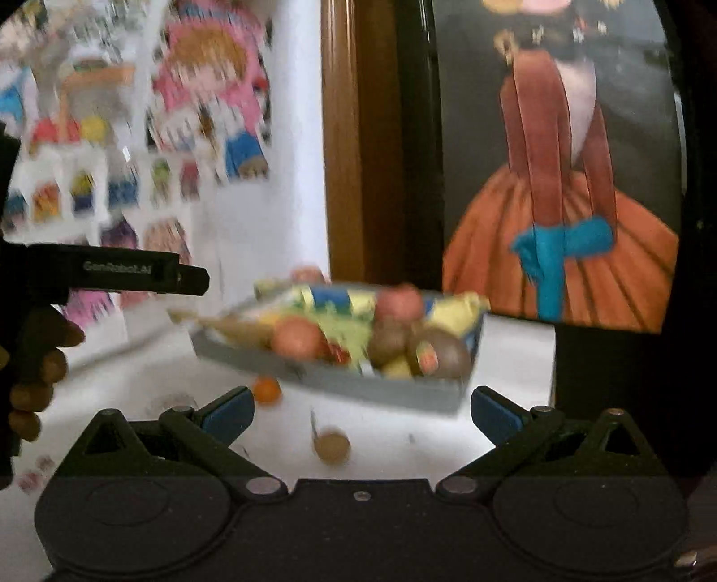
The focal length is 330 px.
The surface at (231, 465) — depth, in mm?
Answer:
Estimated at 61 mm.
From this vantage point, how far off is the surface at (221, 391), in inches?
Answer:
It's 13.5 in away.
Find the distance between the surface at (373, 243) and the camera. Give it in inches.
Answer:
Approximately 26.6 in.
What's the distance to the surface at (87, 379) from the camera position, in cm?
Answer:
It's about 32.3 cm away.
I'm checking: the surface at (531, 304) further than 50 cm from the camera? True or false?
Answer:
true
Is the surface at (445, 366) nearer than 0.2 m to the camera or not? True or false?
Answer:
false
